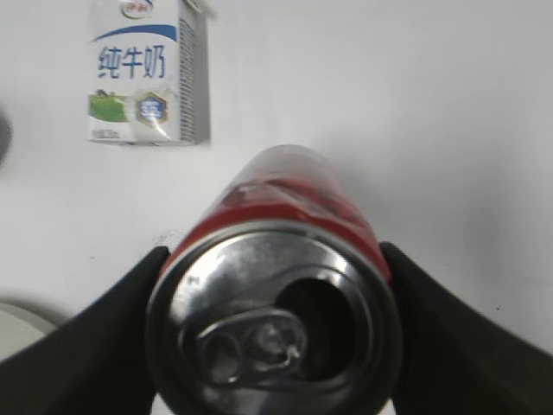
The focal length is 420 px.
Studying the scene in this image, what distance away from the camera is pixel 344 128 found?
1.028 ft

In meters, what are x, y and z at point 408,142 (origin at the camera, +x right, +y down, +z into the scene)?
(0.095, -0.036, 0.310)

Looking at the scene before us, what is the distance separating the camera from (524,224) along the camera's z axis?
12.17 inches

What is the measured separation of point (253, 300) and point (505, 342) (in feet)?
0.151

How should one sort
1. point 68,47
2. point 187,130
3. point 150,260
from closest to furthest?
point 150,260 → point 187,130 → point 68,47

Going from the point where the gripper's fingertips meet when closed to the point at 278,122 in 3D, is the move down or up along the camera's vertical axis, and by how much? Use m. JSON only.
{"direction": "up", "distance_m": 0.077}

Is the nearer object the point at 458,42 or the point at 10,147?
the point at 458,42

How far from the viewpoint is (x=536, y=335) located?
1.038 ft

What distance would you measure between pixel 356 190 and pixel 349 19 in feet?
0.403

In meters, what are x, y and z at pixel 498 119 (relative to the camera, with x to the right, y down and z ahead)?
(0.156, -0.051, 0.303)

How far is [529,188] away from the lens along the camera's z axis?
30.6cm

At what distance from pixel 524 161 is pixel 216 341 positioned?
0.293 meters

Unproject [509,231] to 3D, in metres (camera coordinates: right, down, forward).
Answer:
(0.168, 0.029, 0.311)

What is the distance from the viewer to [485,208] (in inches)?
12.22

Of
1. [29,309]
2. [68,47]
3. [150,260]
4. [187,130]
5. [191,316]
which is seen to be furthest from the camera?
[29,309]

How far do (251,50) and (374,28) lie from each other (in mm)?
90

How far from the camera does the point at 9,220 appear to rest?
345mm

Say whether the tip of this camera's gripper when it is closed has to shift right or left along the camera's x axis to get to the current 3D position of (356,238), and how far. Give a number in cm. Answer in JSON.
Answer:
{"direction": "right", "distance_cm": 1.8}

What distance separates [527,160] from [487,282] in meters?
0.093

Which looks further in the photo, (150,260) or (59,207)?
(59,207)

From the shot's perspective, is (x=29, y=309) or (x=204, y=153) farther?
(x=29, y=309)

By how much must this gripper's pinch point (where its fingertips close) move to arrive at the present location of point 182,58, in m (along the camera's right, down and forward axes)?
(-0.063, -0.115, 0.164)

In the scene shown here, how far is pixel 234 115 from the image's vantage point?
31.9cm

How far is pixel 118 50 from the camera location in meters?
0.282

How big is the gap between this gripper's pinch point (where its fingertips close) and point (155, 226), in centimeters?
23.4

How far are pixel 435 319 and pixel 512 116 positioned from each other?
0.886 feet

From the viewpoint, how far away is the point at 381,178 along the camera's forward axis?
31.5cm
